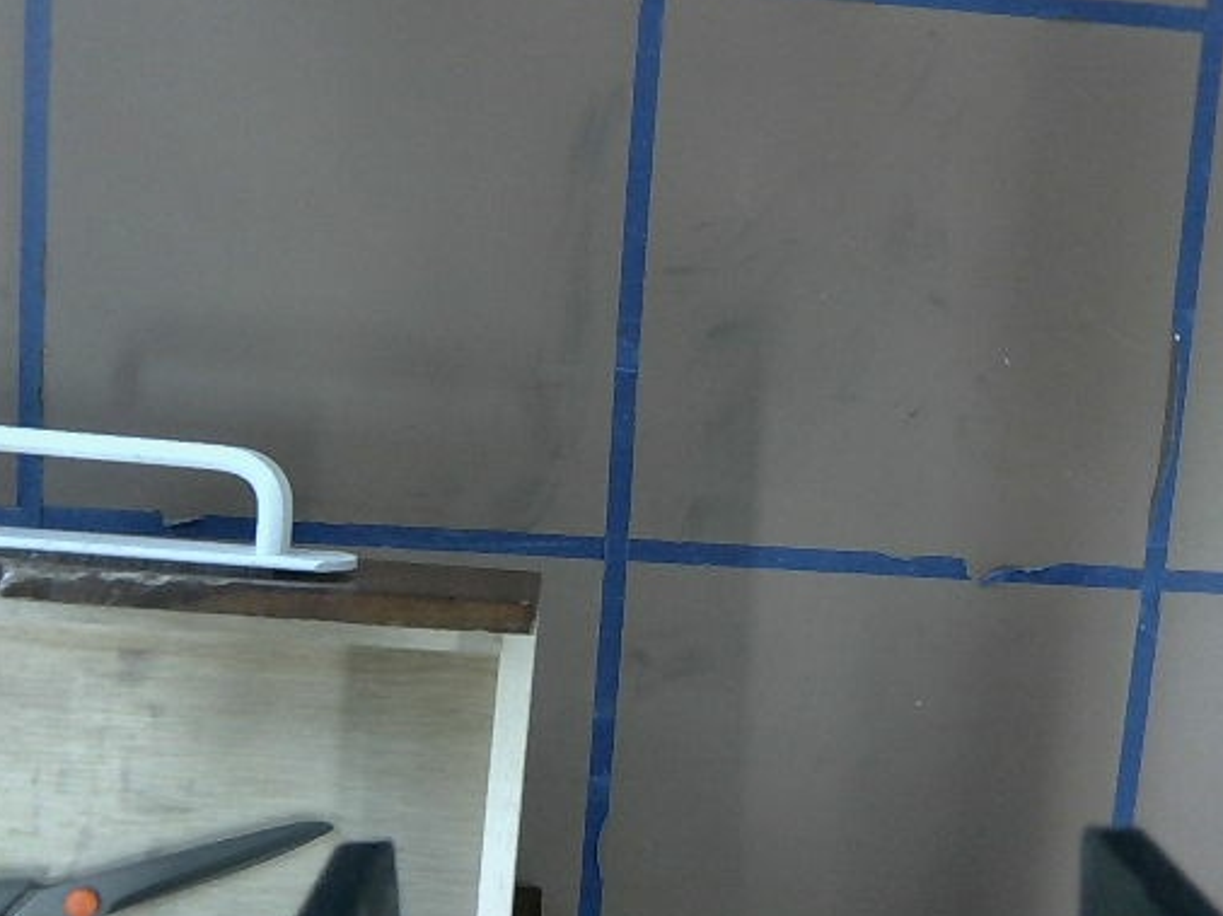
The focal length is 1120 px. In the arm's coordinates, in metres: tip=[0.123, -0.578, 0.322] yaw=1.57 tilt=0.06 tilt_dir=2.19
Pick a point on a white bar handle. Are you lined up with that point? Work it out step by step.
White bar handle: at (274, 552)
Spot straight below the gripper: (642, 537)
Gap right in the picture ≈ -0.114 m
Gap up in the picture ≈ 0.019 m
Picture right, in the arm's axes = (cos(yaw), sin(yaw)) = (cos(1.57), sin(1.57)) = (0.001, 1.000)
Picture up, in the arm's axes = (-sin(yaw), cos(yaw)) = (-1.000, 0.001)
Move = gap right * picture right + gap up * picture up = -0.114 * (0.001, 1.000) + 0.019 * (-1.000, 0.001) = (-0.019, -0.114) m
Goal = tip + move = (0.123, -0.578) + (-0.019, -0.114) = (0.104, -0.692) m
Length of the move = sqrt((-0.019)^2 + (-0.114)^2) = 0.116 m
Lined up (within 0.02 m)? 0.116 >= 0.02, so no
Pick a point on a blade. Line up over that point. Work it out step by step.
Blade: at (66, 905)
Spot straight below the gripper: (642, 537)
Gap right in the picture ≈ -0.190 m
Gap up in the picture ≈ -0.096 m
Picture right, in the arm's axes = (cos(yaw), sin(yaw)) = (cos(1.57), sin(1.57)) = (0.001, 1.000)
Picture up, in the arm's axes = (-sin(yaw), cos(yaw)) = (-1.000, 0.001)
Move = gap right * picture right + gap up * picture up = -0.190 * (0.001, 1.000) + (-0.096) * (-1.000, 0.001) = (0.096, -0.190) m
Goal = tip + move = (0.123, -0.578) + (0.096, -0.190) = (0.219, -0.768) m
Length of the move = sqrt(0.096^2 + (-0.190)^2) = 0.213 m
Lined up before the move (within 0.02 m)? 0.213 >= 0.02, so no
